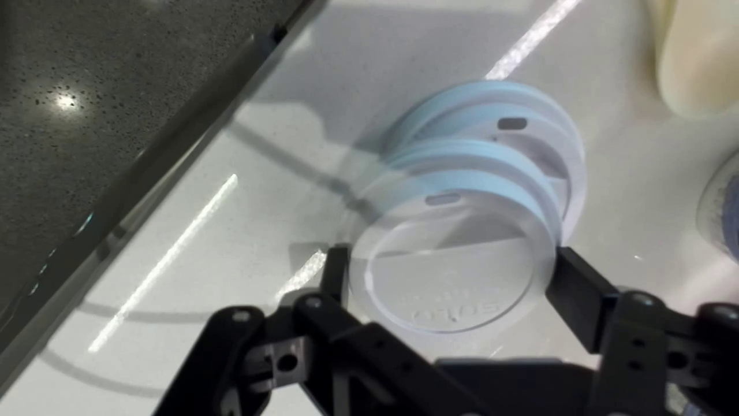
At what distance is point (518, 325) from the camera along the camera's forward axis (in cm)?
21.9

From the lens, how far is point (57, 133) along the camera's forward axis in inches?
36.63

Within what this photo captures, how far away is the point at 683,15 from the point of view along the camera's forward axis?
14.3 cm

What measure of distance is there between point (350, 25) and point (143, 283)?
0.12 meters

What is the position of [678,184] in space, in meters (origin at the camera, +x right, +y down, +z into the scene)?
(0.142, -0.012, 0.197)

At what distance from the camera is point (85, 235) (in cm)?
23.3

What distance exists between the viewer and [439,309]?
163 mm

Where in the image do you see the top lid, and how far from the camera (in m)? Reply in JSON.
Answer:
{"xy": [453, 289], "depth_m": 0.158}

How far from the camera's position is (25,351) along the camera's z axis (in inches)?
7.07

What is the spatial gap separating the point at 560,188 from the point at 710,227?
0.330ft

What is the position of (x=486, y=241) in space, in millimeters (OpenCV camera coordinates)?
(40, 11, 147)

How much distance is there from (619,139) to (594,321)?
3.48 inches

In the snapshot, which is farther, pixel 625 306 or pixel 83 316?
pixel 83 316

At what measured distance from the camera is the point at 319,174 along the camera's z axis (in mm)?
159

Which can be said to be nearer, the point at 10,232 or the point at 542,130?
the point at 542,130

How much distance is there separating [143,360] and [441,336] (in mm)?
126

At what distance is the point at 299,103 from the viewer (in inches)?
5.73

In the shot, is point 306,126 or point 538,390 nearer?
point 538,390
